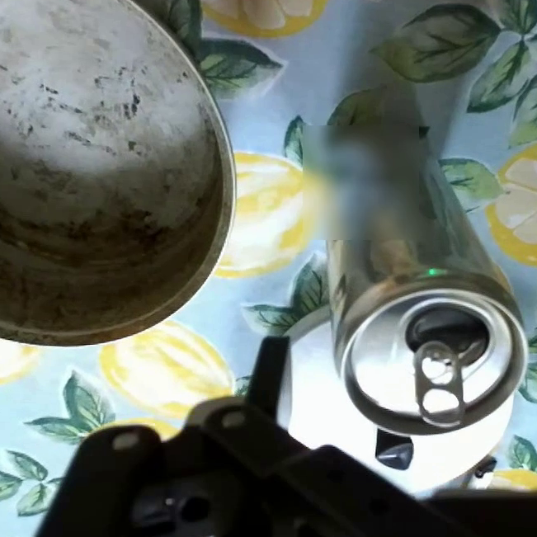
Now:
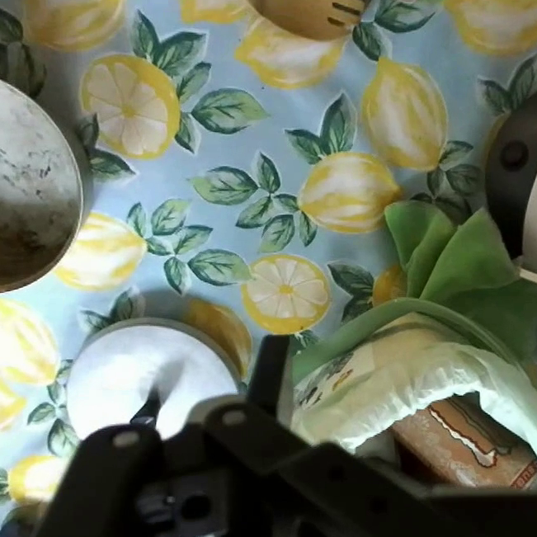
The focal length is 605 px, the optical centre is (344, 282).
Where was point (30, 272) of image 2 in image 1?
[170, 282]
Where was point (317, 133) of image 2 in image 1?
out of view
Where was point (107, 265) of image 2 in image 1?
[269, 232]
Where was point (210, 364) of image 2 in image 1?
hidden
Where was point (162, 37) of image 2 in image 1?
out of view
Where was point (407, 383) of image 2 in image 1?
out of view
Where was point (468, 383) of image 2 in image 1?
out of view
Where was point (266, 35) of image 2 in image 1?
out of view
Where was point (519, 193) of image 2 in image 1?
out of view
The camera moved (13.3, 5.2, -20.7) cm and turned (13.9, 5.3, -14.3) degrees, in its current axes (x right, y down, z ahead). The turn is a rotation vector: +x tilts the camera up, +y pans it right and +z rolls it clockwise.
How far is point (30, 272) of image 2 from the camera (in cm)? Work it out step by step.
Match in image 1: (170, 282)
Lens distortion: small
Without the rotation = (170, 282) rotated by (-13.9, -5.3, 14.3) degrees = (90, 379)
Disparity in y = 379 - 272 = 107 px
Pixels from centre = 379 - 282 = 97 px
Depth = (focal length · move down - pixels from centre · move ahead) / disparity = (605 · 5.2 - 97 · (-20.7)) / 107 = (3146 - (-2007.9)) / 107 = 5153.9 / 107 = 48.2 cm
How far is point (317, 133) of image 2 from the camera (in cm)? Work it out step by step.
Match in image 1: out of view, so can't triangulate
Estimated depth ≈ 49.1 cm
